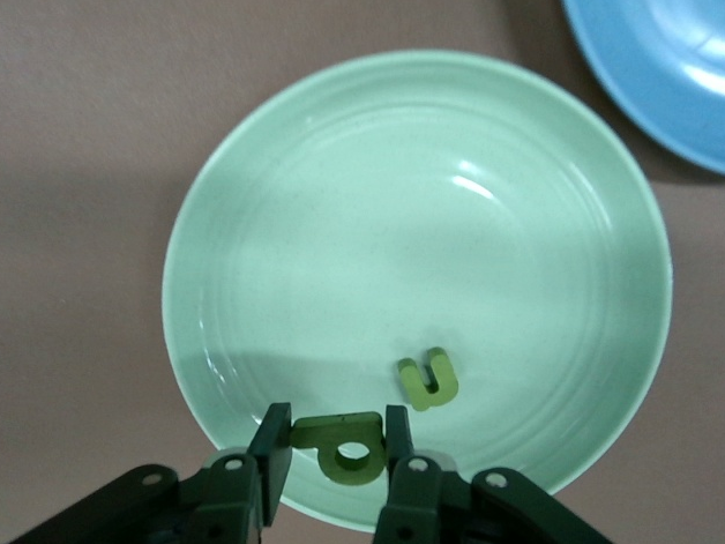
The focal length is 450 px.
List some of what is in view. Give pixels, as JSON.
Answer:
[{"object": "green letter", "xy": [342, 444]}]

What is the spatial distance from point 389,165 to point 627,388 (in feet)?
0.442

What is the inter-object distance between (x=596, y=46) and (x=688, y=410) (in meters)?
0.174

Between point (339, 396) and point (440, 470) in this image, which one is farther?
point (339, 396)

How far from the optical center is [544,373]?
201mm

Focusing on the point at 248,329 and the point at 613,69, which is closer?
the point at 613,69

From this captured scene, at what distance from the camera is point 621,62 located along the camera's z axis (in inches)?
6.24

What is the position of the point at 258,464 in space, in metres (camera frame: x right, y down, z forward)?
(-0.028, 0.051, 0.118)

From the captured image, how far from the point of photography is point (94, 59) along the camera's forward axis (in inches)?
7.00

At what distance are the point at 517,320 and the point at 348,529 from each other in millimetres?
140

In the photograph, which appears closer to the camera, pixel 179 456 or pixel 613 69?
pixel 613 69

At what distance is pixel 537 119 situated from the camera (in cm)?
16.4

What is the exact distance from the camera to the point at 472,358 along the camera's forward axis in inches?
7.94

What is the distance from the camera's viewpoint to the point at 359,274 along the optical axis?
0.193 m

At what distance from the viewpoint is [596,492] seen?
0.224 meters

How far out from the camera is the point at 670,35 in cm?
16.8

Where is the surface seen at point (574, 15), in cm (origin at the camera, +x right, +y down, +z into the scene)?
(7.0, -8.5, 14.7)

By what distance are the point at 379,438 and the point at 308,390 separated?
6.6cm
